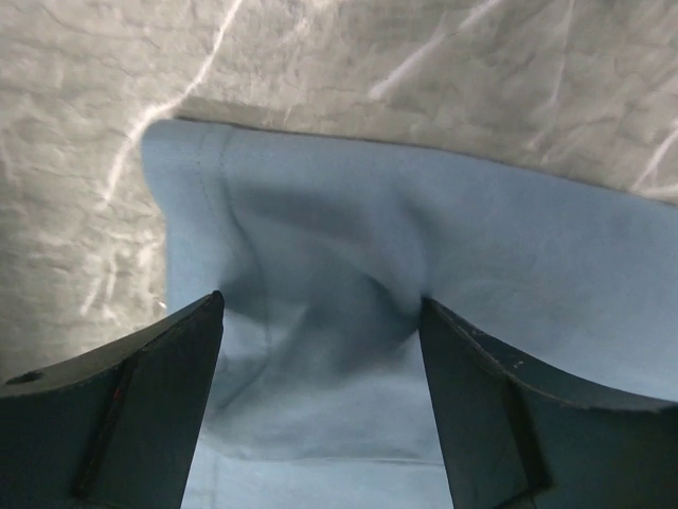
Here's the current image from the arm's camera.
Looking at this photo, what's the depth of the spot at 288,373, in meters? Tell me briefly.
The camera sees the spot at 288,373 at a depth of 0.174 m.
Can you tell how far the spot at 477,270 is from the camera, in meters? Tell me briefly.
From the lens, the spot at 477,270 is about 0.145 m away.
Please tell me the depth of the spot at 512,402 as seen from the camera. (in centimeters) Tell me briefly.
The distance between the lens and the spot at 512,402 is 7.2 cm.
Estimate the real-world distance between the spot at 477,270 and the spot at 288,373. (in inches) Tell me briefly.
Going straight from the spot at 477,270 to the spot at 288,373 covers 3.4 in.
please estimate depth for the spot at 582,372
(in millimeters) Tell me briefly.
Seen from the camera, the spot at 582,372 lies at a depth of 157 mm.
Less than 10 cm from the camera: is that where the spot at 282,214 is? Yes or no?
No
